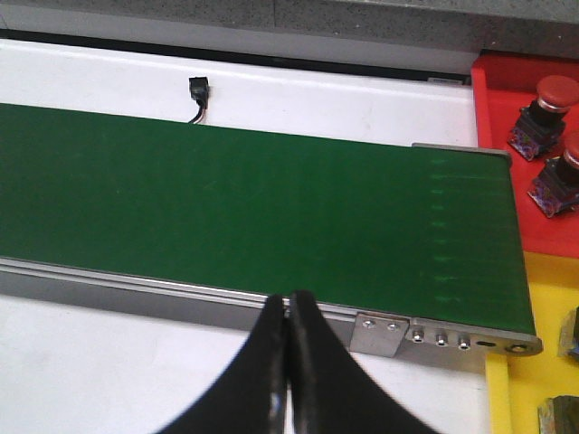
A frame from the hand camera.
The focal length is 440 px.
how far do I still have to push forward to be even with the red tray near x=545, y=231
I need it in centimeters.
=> 26.6 cm
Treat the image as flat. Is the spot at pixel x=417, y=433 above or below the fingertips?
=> below
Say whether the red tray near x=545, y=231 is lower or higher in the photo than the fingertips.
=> higher
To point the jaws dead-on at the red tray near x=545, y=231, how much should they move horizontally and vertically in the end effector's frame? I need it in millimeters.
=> 222 mm right, then 89 mm down
